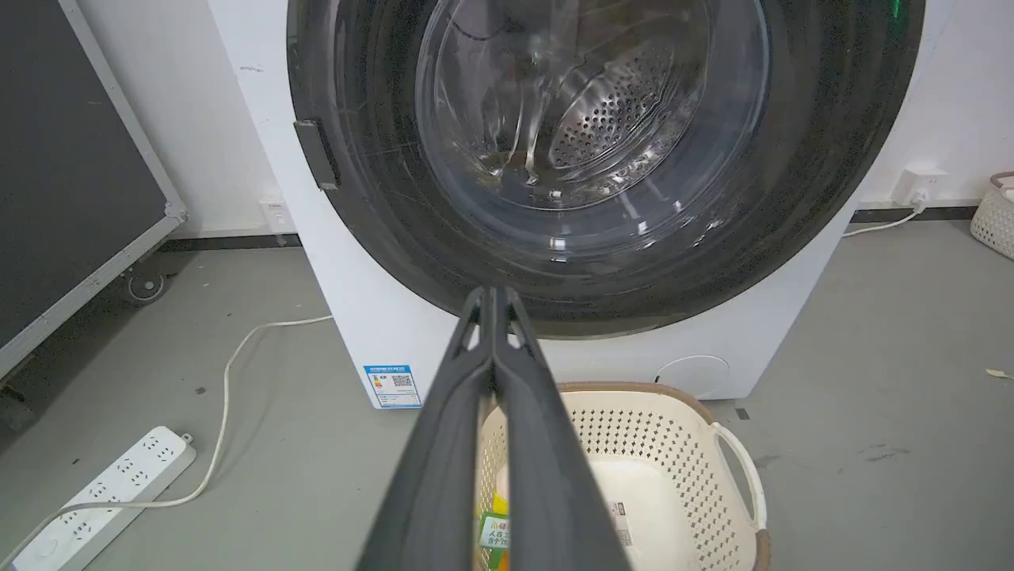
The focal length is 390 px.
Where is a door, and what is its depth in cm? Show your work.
Position in the image: (824, 158)
Opposite edges: (331, 169), (867, 169)
Apparent span = 867 − 331 = 536 px
Physical span ≈ 46.7 cm
Distance = focal length × physical span ÷ apparent span = 390 × 46.7 ÷ 536 = 34.0 cm
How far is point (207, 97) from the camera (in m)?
0.853
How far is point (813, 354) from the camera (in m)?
0.708
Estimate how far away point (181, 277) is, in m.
1.048
